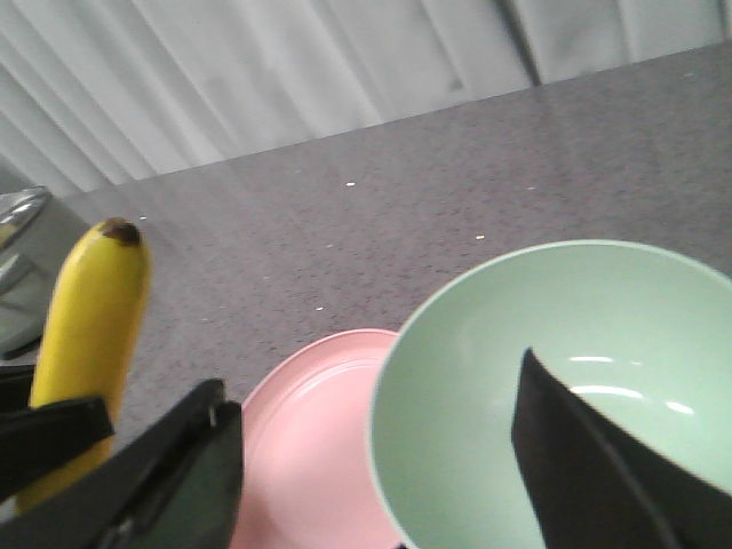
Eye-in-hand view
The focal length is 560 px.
Query: Report the depth value at the bowl @ (504, 389).
Result: 0.37 metres.
Query: How far does the camera sit from the surface at (464, 516)?
Result: 0.31 metres.
Query: Compare the depth of the surface at (152, 185) and the surface at (351, 126). Which is farther?
Result: The surface at (152, 185).
Query: The surface at (475, 361) or the surface at (87, 90): which one is farther away from the camera?
Result: The surface at (87, 90).
